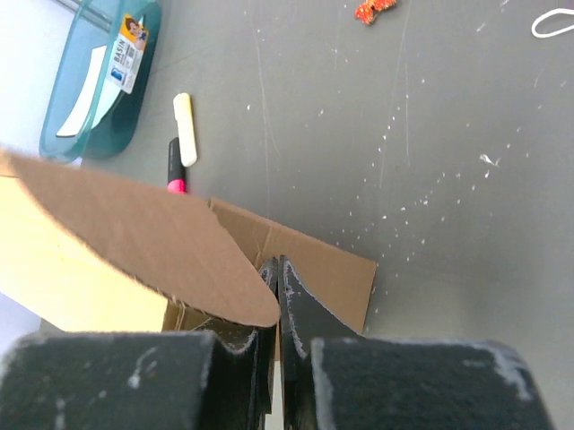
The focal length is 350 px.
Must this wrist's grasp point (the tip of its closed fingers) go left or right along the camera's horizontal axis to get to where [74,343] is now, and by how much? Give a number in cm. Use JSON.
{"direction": "left", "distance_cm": 1.6}

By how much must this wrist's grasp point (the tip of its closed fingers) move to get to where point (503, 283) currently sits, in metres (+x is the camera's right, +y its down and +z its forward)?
(0.138, 0.021, 0.067)

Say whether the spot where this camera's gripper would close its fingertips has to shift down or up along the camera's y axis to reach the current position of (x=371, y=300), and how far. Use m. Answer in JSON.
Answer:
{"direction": "down", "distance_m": 0.043}

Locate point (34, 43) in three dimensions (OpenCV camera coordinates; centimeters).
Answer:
(-52.2, -36.2, 71.9)

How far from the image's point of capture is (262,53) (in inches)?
16.69

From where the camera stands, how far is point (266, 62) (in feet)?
1.363

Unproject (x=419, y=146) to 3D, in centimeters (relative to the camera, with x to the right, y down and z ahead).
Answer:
(10.2, -5.5, 27.1)

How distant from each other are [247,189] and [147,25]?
0.433 meters

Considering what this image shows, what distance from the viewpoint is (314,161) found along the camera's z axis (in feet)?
1.099

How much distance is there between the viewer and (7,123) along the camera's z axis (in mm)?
685

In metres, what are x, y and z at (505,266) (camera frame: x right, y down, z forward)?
(0.137, 0.030, 0.218)

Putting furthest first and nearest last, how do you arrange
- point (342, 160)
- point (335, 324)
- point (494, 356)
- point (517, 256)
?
point (342, 160), point (517, 256), point (335, 324), point (494, 356)

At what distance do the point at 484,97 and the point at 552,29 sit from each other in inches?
2.15

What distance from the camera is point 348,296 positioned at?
0.790ft

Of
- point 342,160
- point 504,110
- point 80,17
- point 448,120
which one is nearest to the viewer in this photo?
point 504,110

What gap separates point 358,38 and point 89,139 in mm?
440

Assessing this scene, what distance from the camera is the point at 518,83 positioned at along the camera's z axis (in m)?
0.235

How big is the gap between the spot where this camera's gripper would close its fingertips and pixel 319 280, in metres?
0.065

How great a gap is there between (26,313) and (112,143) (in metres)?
0.409

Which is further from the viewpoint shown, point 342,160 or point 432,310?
point 342,160

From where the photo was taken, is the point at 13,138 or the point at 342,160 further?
the point at 13,138

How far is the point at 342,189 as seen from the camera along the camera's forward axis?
0.308m

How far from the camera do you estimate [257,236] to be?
15.1cm

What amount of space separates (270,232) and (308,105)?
0.770 feet

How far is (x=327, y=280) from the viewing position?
21.6cm

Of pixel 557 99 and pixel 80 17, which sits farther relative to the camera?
pixel 80 17

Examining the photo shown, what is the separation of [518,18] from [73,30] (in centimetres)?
81.8
